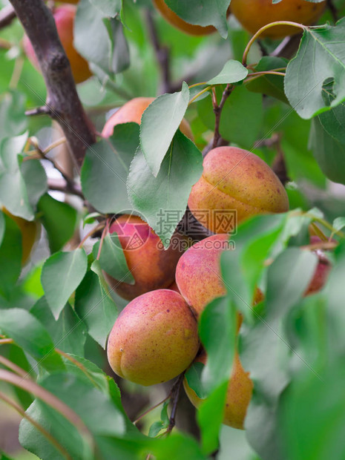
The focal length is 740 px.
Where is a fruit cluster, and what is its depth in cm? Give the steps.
Pixel: (194, 271)
Endpoints: (156, 383), (214, 149)
Span in pixels = √((214 − 156)² + (383 − 149)²) = 241 px
True span ≈ 11.8 cm
Depth = focal length × true span / span in pixels = 740 × 11.8 / 241 = 36.2 cm
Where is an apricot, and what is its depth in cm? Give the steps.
Pixel: (235, 189)
Endpoints: (188, 199), (279, 180)
Span in pixels = √((279 − 188)² + (199 − 180)²) = 93 px
True span ≈ 4.6 cm
Depth = focal length × true span / span in pixels = 740 × 4.6 / 93 = 36.6 cm
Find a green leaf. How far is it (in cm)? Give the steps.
Pixel: (165, 185)
Endpoints: (150, 225), (184, 136)
Span in pixels = √((184 − 150)² + (225 − 136)²) = 95 px
True span ≈ 4.5 cm
Depth = focal length × true span / span in pixels = 740 × 4.5 / 95 = 35.1 cm
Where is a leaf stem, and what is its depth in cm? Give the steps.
Pixel: (266, 28)
Endpoints: (242, 58), (297, 22)
Span in pixels = √((297 − 242)² + (58 − 22)²) = 66 px
True span ≈ 3.3 cm
Depth = focal length × true span / span in pixels = 740 × 3.3 / 66 = 37.0 cm
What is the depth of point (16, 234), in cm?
45.7
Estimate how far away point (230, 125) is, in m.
0.44
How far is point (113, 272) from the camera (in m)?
0.39
